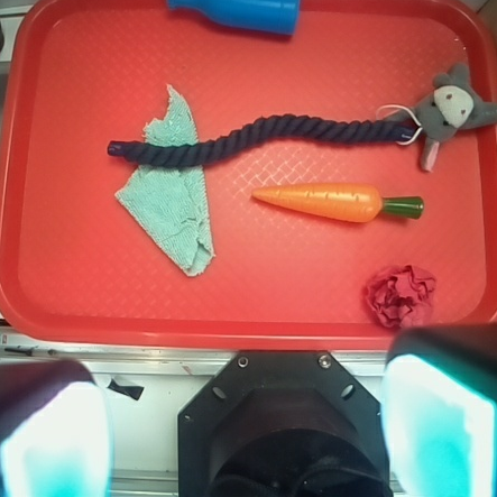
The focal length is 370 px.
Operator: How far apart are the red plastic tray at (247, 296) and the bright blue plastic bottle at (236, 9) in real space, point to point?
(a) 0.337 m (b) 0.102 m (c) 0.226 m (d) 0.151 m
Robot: (c)
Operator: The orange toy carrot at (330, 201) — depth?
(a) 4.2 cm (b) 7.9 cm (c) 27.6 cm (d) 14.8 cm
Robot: (c)
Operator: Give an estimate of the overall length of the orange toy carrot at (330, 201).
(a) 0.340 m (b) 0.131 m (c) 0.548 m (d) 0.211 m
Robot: (b)
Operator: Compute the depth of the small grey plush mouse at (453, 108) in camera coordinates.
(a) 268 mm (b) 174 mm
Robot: (a)
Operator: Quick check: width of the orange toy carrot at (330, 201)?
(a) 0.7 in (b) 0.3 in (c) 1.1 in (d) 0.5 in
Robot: (c)
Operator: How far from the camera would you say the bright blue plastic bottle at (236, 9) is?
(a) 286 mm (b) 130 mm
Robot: (a)
